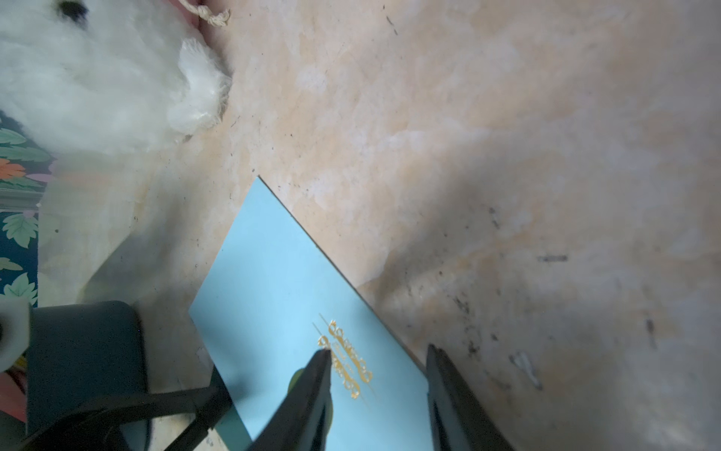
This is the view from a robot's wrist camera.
**Question:** What is the separation between the fingertips and the white plush rabbit at pixel (98, 78) (centimetres)? Format: JSON
**Answer:** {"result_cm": 21.1}

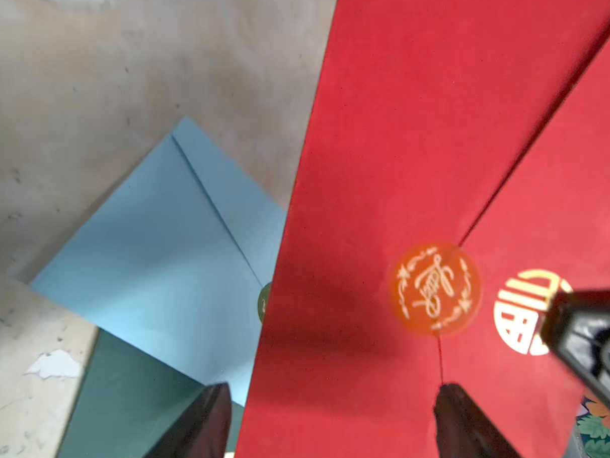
**Question:** What is the separation between the fingertips and the orange round sticker (centimetres)? Format: JSON
**Answer:** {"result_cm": 4.5}

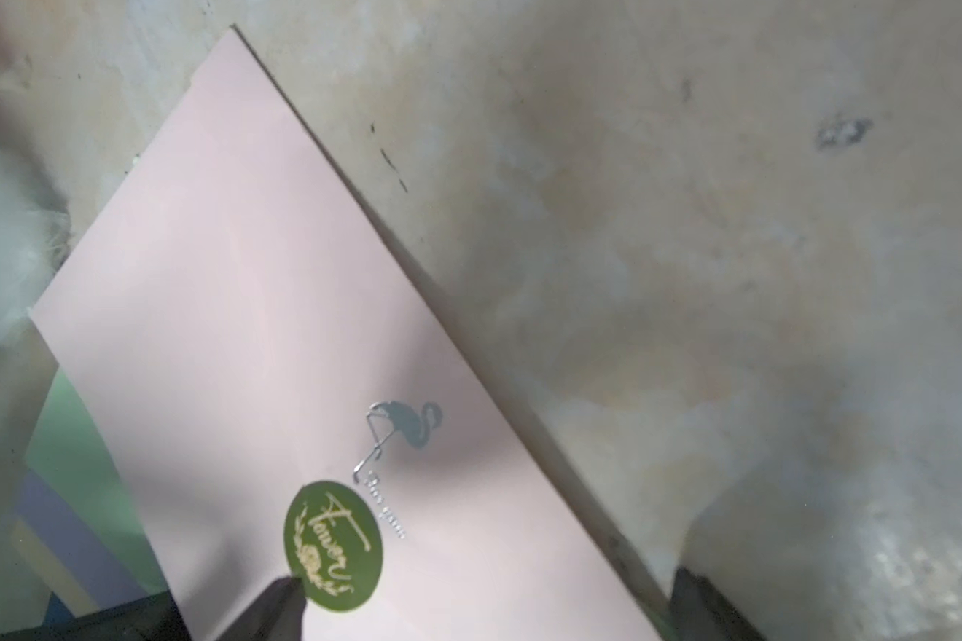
**Question:** What is the separation between the fingertips and the sticker (centimetres)? Format: JSON
**Answer:** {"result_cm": 5.3}

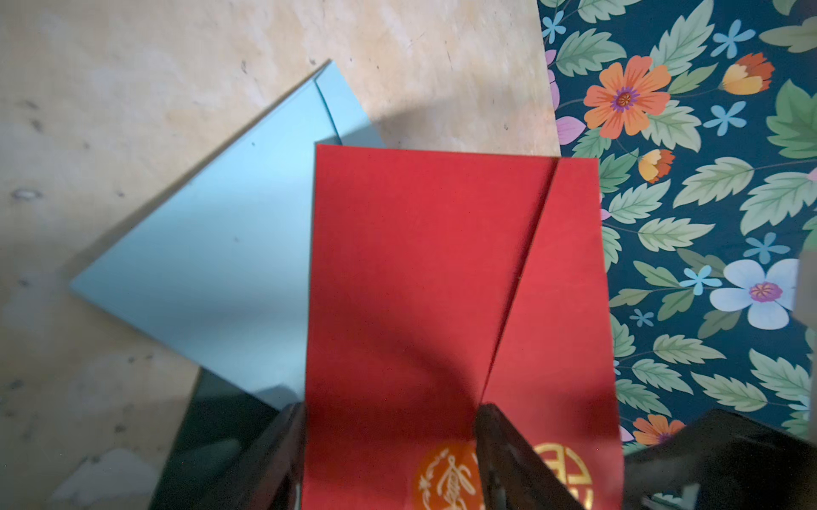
**Question:** What is the separation between the fingertips and the orange seal at pixel (446, 480) (centimetres)? Format: JSON
**Answer:** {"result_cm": 2.3}

